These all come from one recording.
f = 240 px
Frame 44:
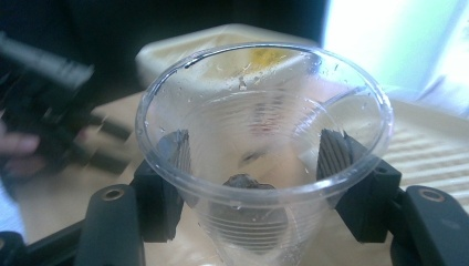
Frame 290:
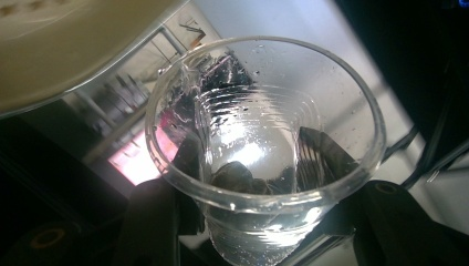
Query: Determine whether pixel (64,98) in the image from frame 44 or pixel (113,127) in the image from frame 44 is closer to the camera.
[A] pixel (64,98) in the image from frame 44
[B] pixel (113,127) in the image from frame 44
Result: A
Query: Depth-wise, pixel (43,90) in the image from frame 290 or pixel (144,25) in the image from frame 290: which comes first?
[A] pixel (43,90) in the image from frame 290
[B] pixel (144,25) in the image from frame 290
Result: A
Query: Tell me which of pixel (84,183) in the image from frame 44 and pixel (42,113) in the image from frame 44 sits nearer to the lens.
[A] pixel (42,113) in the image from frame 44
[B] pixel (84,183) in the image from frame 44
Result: A
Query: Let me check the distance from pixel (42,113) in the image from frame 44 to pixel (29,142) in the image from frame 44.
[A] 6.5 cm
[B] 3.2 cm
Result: B
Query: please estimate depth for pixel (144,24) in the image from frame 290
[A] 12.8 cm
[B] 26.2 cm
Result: A
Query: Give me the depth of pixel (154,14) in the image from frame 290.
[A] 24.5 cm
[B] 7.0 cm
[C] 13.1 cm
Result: C
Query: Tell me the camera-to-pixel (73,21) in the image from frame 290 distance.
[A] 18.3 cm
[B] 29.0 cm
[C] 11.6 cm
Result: C
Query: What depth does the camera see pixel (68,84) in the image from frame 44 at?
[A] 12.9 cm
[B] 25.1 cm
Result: B
